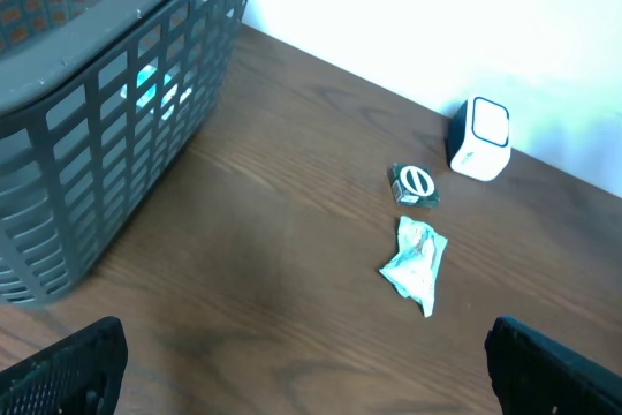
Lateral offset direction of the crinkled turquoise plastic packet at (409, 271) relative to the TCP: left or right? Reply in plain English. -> Hmm, right.
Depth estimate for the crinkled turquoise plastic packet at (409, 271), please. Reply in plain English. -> About 44.4 centimetres from the camera.
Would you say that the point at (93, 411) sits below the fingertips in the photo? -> Yes.
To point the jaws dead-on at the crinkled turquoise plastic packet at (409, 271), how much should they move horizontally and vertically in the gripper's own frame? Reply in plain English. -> Move 12.5 centimetres right and 19.0 centimetres down.
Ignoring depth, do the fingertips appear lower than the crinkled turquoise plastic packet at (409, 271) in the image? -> Yes.
